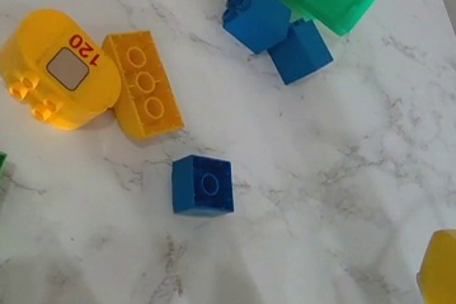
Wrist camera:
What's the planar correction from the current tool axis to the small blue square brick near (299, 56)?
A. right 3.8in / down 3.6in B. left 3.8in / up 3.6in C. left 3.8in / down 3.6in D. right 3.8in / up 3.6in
A. right 3.8in / down 3.6in
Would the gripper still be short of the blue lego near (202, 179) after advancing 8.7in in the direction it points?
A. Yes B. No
B. No
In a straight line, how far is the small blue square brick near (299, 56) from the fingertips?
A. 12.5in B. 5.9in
A. 12.5in
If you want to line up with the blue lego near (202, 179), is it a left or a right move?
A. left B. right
B. right
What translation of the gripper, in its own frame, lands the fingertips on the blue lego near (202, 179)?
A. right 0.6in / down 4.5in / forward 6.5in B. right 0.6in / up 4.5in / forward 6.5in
A. right 0.6in / down 4.5in / forward 6.5in
